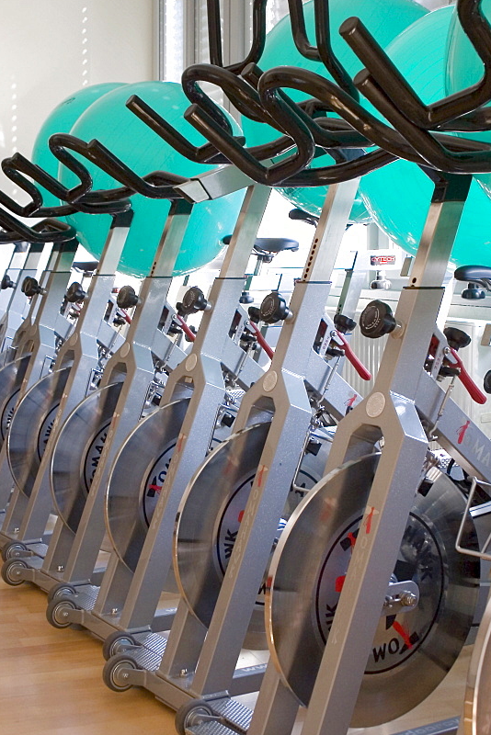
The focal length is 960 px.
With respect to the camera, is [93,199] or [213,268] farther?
[213,268]

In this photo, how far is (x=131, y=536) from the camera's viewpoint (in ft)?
9.39

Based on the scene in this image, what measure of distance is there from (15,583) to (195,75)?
2104 mm

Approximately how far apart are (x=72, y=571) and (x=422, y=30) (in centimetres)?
199

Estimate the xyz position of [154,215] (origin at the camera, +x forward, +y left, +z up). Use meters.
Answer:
(3.39, 0.32, 0.54)

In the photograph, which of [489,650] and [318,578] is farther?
[318,578]

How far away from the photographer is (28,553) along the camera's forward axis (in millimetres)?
3442

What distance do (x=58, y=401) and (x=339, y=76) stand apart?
212 cm

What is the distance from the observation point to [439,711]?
250 centimetres

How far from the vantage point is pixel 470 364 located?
4.03 m

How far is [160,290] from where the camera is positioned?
3109 mm

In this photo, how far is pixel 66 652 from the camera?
2.83m

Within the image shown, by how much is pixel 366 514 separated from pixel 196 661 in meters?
0.86

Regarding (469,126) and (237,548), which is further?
(237,548)

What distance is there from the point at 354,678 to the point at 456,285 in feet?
9.31

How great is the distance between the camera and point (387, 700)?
2051 millimetres

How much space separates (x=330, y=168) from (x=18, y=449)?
2051mm

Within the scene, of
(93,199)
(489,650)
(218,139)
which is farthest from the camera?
(93,199)

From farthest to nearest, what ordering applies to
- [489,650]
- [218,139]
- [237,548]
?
[237,548] → [218,139] → [489,650]

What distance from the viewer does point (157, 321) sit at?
3.15 m

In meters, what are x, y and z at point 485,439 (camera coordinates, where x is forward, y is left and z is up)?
(2.14, -0.53, -0.16)

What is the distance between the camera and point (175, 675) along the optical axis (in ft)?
7.98

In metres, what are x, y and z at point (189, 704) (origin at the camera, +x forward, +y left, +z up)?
(2.17, 0.13, -0.77)
